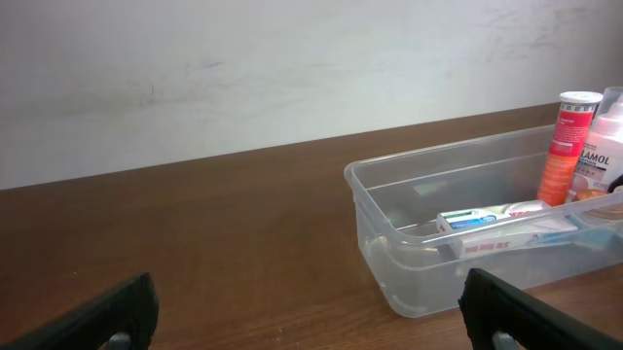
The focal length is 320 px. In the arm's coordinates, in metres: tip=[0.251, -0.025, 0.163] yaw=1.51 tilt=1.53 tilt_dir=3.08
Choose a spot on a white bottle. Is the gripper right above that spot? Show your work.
White bottle: at (600, 163)
Going straight down, the gripper lands: below the image
Error right in the image ~ 0.305 m
Error up in the image ~ 0.235 m
Image right, in the arm's axes = (cos(yaw), sin(yaw)) = (cos(1.51), sin(1.51)) = (0.061, 0.998)
Image up, in the arm's axes = (-sin(yaw), cos(yaw)) = (-0.998, 0.061)
Move = error right * image right + error up * image up = 0.305 * (0.061, 0.998) + 0.235 * (-0.998, 0.061) = (-0.216, 0.319) m
Goal = tip + move = (0.251, -0.025) + (-0.216, 0.319) = (0.035, 0.294) m
Distance to move = sqrt((-0.216)**2 + 0.319**2) = 0.385 m
Lined up (within 0.02 m)? 0.385 >= 0.02, so no
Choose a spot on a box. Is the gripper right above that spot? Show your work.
Box: at (479, 173)
Going straight down, the gripper lands: below the image
Error right in the image ~ 0.190 m
Error up in the image ~ 0.260 m
Image right, in the arm's axes = (cos(yaw), sin(yaw)) = (cos(1.51), sin(1.51)) = (0.061, 0.998)
Image up, in the arm's axes = (-sin(yaw), cos(yaw)) = (-0.998, 0.061)
Move = error right * image right + error up * image up = 0.190 * (0.061, 0.998) + 0.260 * (-0.998, 0.061) = (-0.248, 0.205) m
Goal = tip + move = (0.251, -0.025) + (-0.248, 0.205) = (0.003, 0.180) m
Distance to move = sqrt((-0.248)**2 + 0.205**2) = 0.322 m
Lined up (within 0.02 m)? 0.322 >= 0.02, so no
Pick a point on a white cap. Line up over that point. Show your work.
White cap: at (585, 97)
Going straight down, the gripper lands: below the image
Error right in the image ~ 0.277 m
Error up in the image ~ 0.249 m
Image right, in the arm's axes = (cos(yaw), sin(yaw)) = (cos(1.51), sin(1.51)) = (0.061, 0.998)
Image up, in the arm's axes = (-sin(yaw), cos(yaw)) = (-0.998, 0.061)
Move = error right * image right + error up * image up = 0.277 * (0.061, 0.998) + 0.249 * (-0.998, 0.061) = (-0.232, 0.292) m
Goal = tip + move = (0.251, -0.025) + (-0.232, 0.292) = (0.019, 0.267) m
Distance to move = sqrt((-0.232)**2 + 0.292**2) = 0.373 m
Lined up already (within 0.02 m)? 0.373 >= 0.02, so no
